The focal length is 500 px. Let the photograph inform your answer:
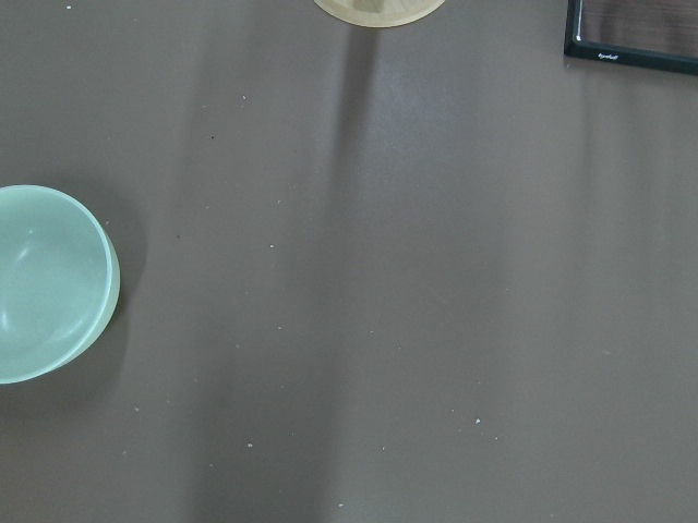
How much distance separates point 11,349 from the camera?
1.208ft

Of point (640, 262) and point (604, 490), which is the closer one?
point (604, 490)

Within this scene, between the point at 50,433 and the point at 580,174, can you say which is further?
the point at 580,174

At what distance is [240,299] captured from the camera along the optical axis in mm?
388

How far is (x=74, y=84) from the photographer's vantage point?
42.7 centimetres

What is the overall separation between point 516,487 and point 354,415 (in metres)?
0.125

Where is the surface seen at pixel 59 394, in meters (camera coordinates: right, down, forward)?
(-0.217, 0.101, 0.375)

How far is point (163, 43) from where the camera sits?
1.423 ft

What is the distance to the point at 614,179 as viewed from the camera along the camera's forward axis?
40.5 cm

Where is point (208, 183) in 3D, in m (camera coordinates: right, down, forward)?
(-0.114, -0.062, 0.407)

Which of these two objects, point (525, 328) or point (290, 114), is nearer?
point (525, 328)

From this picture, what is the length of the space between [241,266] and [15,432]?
20.4 centimetres

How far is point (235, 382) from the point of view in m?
0.375

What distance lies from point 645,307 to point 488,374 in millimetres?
132

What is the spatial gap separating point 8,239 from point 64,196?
0.234 ft

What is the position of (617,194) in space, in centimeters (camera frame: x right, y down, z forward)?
(21.4, -5.2, 40.3)

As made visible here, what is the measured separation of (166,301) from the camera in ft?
1.274

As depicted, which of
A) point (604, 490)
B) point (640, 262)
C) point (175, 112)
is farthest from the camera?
point (175, 112)

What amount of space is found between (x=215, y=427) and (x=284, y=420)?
0.165 feet

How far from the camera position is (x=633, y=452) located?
363mm

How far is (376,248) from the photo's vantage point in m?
0.395

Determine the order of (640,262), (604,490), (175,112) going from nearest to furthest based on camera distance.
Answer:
(604,490) < (640,262) < (175,112)

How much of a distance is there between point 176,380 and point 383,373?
0.507 ft
